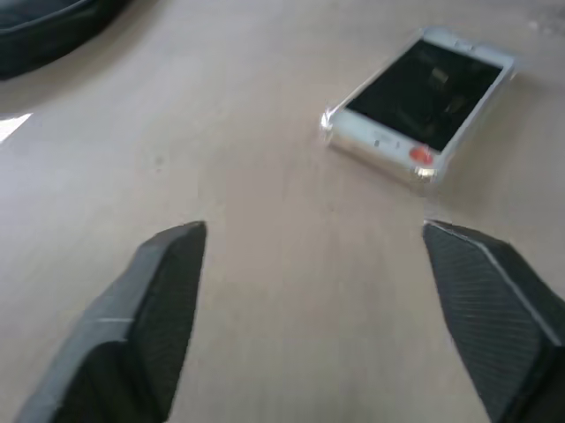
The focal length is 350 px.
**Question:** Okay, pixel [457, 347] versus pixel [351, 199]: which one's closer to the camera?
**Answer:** Pixel [457, 347].

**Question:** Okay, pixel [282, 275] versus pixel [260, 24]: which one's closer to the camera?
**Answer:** Pixel [282, 275].

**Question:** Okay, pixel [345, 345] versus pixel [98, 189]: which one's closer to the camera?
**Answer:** Pixel [345, 345].

